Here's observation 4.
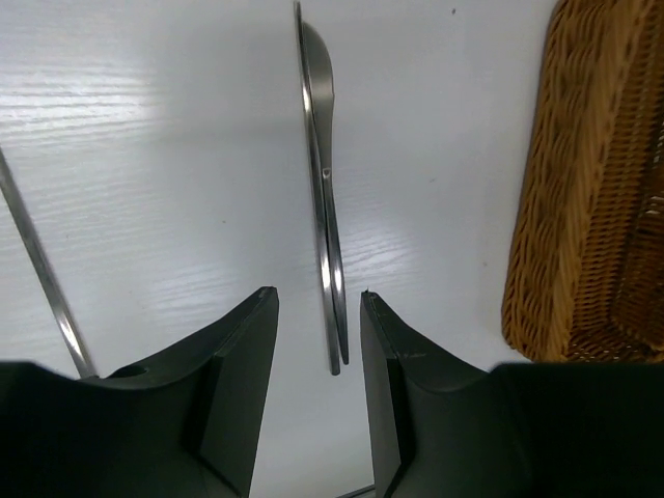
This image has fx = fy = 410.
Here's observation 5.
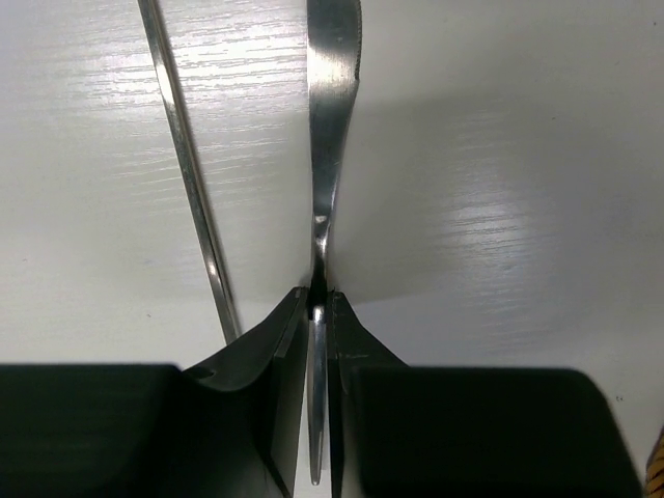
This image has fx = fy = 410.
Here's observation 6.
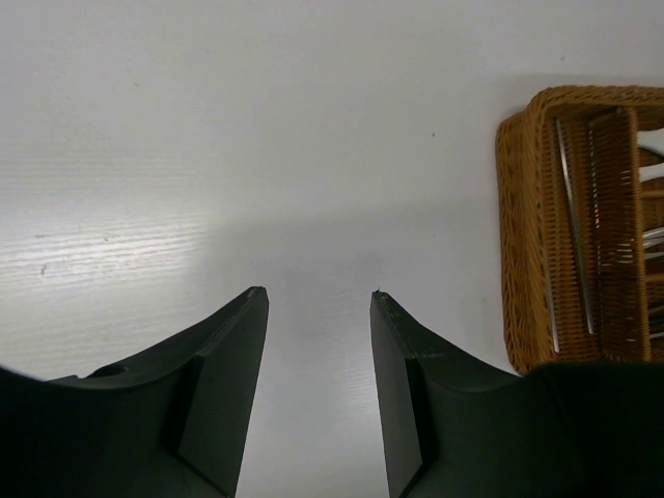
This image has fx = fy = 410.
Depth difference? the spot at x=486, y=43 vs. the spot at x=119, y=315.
3.6 inches

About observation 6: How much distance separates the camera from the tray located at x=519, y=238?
15.2 inches

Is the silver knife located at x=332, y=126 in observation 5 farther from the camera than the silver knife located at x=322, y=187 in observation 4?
no

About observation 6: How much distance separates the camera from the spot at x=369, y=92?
14.9 inches

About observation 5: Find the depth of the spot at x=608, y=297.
5.7 inches

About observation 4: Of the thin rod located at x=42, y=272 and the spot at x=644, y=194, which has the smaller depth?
the thin rod located at x=42, y=272

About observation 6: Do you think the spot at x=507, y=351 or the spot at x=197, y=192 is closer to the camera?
the spot at x=197, y=192

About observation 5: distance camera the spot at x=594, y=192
5.0 inches

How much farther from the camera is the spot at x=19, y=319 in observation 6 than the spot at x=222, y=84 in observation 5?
7.3 inches

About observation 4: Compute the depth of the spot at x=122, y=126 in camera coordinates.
7.8 inches

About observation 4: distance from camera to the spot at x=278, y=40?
8.2 inches

